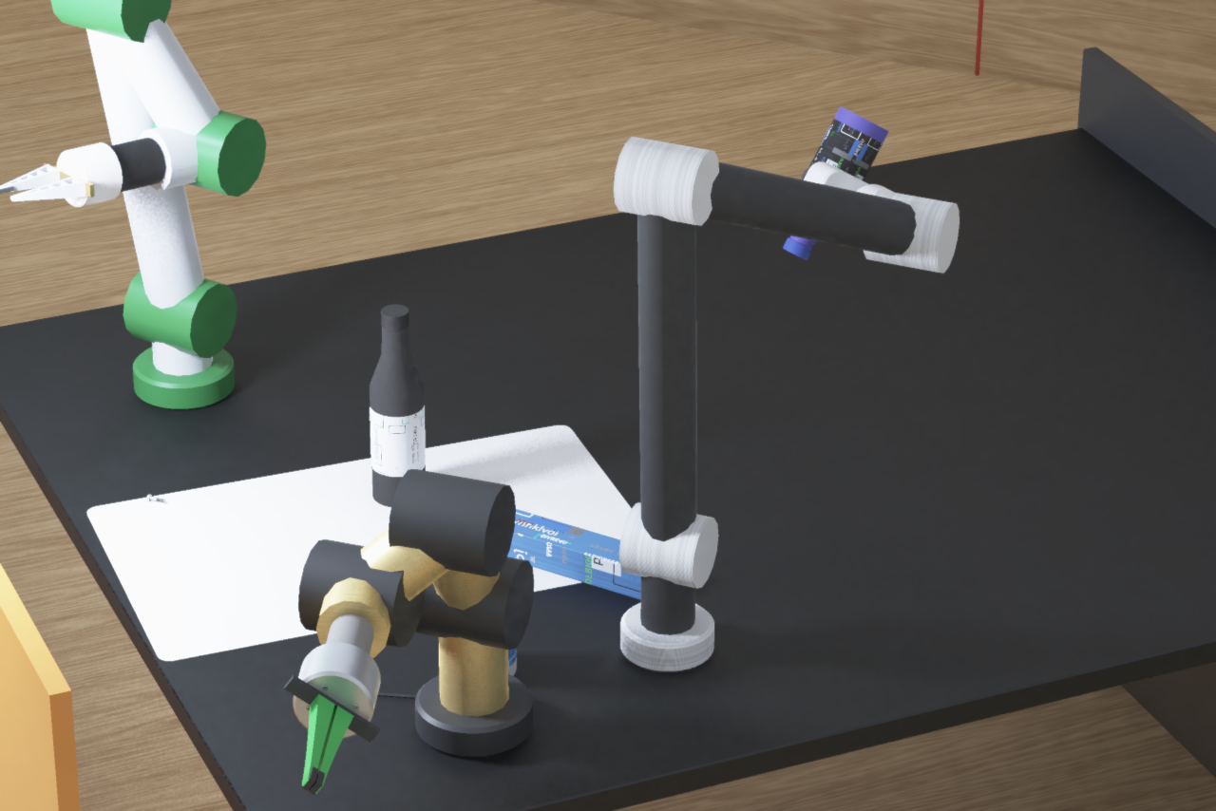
If I drew a straight line from the bottle at pixel (395, 408) to the surface at (385, 159), how long would it be (feet)? Answer in a sentence.
Going straight from the bottle at pixel (395, 408) to the surface at (385, 159) covers 9.0 feet.
I want to know how far the bottle at pixel (395, 408) is from the camera. [feet] Answer in a sentence.
The bottle at pixel (395, 408) has a depth from the camera of 13.0 feet.
Figure out whether the surface at (385, 159) or the surface at (680, 554) is nearer the camera. Answer in a sentence.
Of the surface at (680, 554) and the surface at (385, 159), nearest the camera position is the surface at (680, 554).
Camera distance of the box at pixel (572, 553) (feet)? Answer in a sentence.
In this image, the depth of the box at pixel (572, 553) is roughly 12.7 feet.
depth from camera for the surface at (377, 485)
[feet] Answer in a sentence.
The photo places the surface at (377, 485) at a depth of 13.2 feet.
Need the closer of the surface at (370, 760) and the surface at (630, 389) to the camera. Answer in a sentence.
Between the surface at (370, 760) and the surface at (630, 389), the one that comes first in depth is the surface at (370, 760).
Let me know the depth of the surface at (534, 527). [feet] Tell me briefly.
The surface at (534, 527) sits 12.9 feet from the camera.
